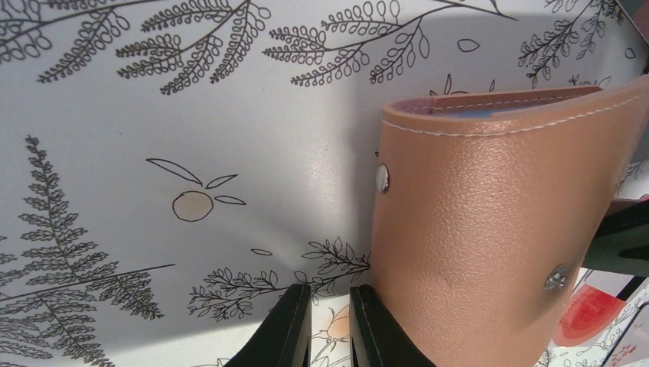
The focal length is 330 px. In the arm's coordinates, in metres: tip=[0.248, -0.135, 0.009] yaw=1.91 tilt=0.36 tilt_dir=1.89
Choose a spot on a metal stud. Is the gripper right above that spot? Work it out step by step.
Metal stud: pixel (382, 171)
Going straight down, the gripper lands at: (327, 292)
Gap right in the picture ≈ 0.013 m
Gap up in the picture ≈ 0.039 m
Picture right, in the arm's axes = (cos(yaw), sin(yaw)) = (cos(1.91), sin(1.91)) = (-0.333, 0.943)
Picture up, in the arm's axes = (-sin(yaw), cos(yaw)) = (-0.943, -0.333)
Move = gap right * picture right + gap up * picture up = 0.013 * (-0.333, 0.943) + 0.039 * (-0.943, -0.333) = (-0.041, -0.001) m
Target = tip + move = (0.248, -0.135) + (-0.041, -0.001) = (0.207, -0.136) m
Distance to move = sqrt((-0.041)^2 + (-0.001)^2) = 0.041 m
Lined up (within 0.02 m)? 0.041 >= 0.02, so no
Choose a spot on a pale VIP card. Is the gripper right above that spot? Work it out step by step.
Pale VIP card: pixel (631, 345)
Going straight down, the gripper lands at: (327, 292)
Gap right in the picture ≈ 0.196 m
Gap up in the picture ≈ -0.112 m
Picture right, in the arm's axes = (cos(yaw), sin(yaw)) = (cos(1.91), sin(1.91)) = (-0.333, 0.943)
Picture up, in the arm's axes = (-sin(yaw), cos(yaw)) = (-0.943, -0.333)
Move = gap right * picture right + gap up * picture up = 0.196 * (-0.333, 0.943) + (-0.112) * (-0.943, -0.333) = (0.040, 0.222) m
Target = tip + move = (0.248, -0.135) + (0.040, 0.222) = (0.288, 0.087) m
Distance to move = sqrt(0.040^2 + 0.222^2) = 0.226 m
Lined up (within 0.02 m)? 0.226 >= 0.02, so no
